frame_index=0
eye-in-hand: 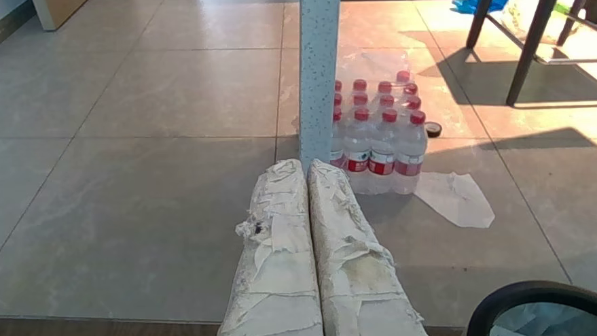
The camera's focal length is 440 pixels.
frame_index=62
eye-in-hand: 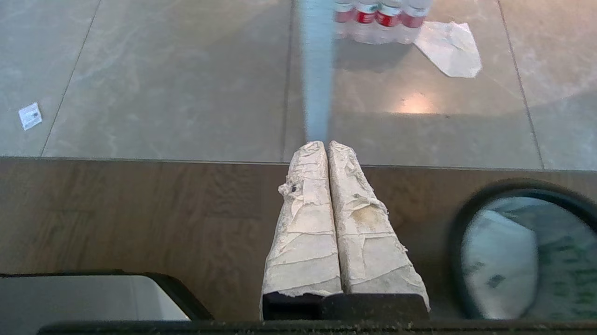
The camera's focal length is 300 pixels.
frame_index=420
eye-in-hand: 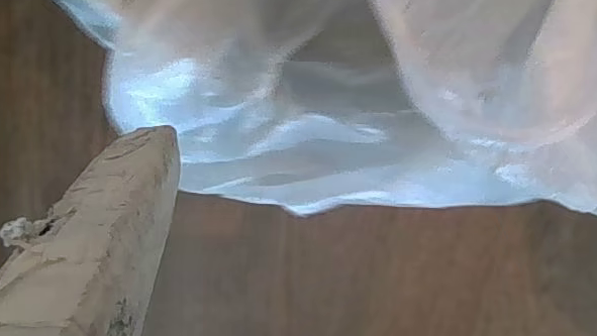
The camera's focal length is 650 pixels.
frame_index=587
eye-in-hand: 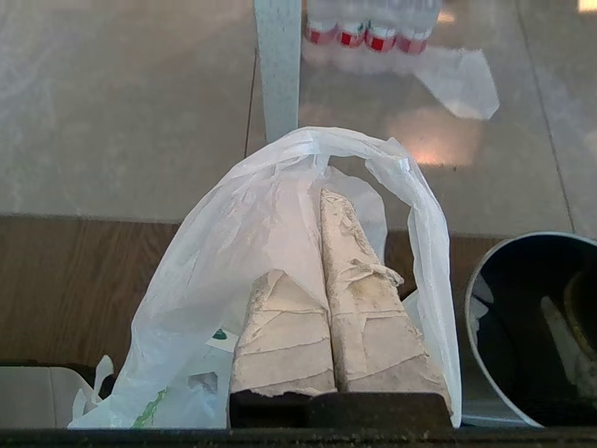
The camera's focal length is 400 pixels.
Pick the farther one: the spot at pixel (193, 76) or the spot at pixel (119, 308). spot at pixel (193, 76)
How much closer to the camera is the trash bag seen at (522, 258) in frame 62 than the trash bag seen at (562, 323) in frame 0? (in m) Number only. 0.070
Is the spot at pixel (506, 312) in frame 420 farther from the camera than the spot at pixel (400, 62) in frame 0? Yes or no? No
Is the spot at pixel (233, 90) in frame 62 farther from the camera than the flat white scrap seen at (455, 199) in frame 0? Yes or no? No
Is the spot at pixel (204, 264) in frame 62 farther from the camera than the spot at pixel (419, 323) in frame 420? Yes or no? Yes
